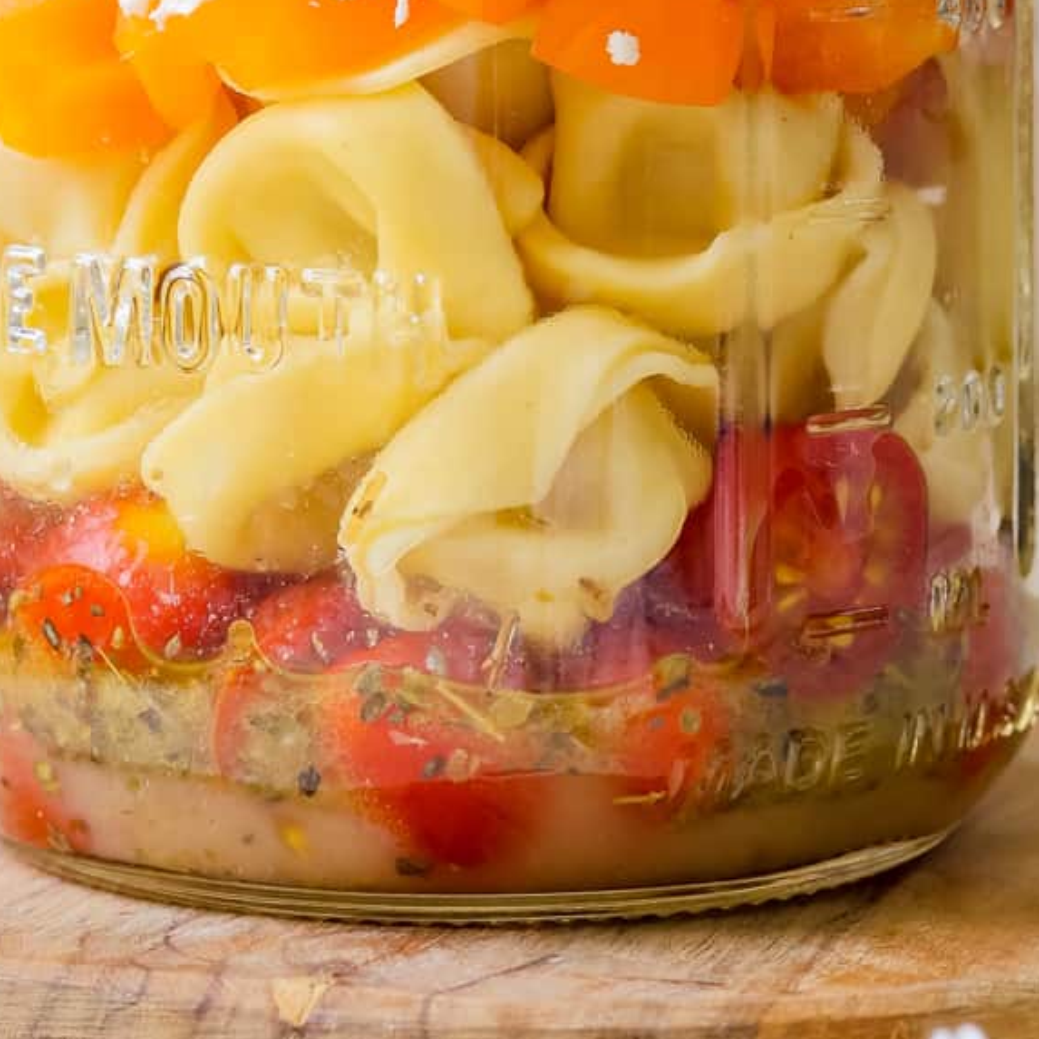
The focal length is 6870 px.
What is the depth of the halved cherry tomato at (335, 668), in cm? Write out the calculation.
Edge pixels: (215, 691), (489, 693)
True span: about 2.1 cm
Span in the image = sqrt((489 - 215)^2 + (693 - 691)^2) = 274 px
Distance = focal length * true span / span in the image = 6870 * 2.1 / 274 = 52.7 cm
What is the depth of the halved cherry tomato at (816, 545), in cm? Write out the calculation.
Edge pixels: (672, 560), (927, 560)
True span: about 1.9 cm
Span in the image = 927 - 672 = 255 px
Distance = focal length * true span / span in the image = 6870 * 1.9 / 255 = 51.2 cm
